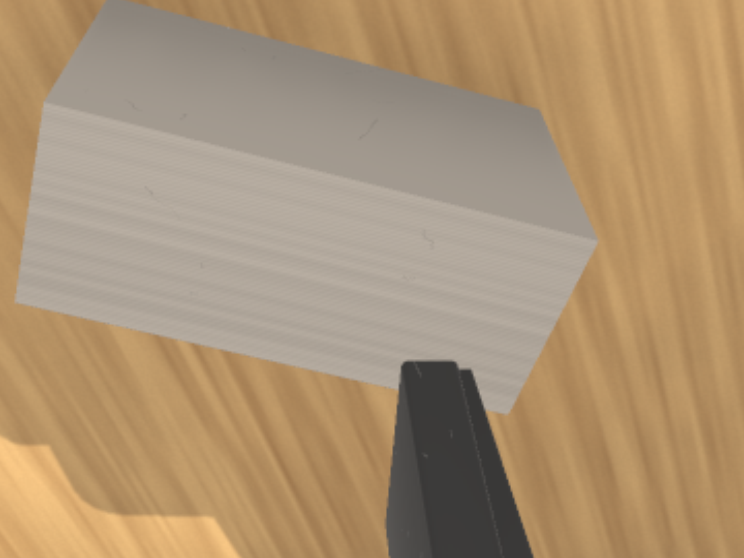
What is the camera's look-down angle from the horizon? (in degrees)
55°
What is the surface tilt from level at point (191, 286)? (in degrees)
0°
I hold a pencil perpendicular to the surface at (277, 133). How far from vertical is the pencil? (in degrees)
90°
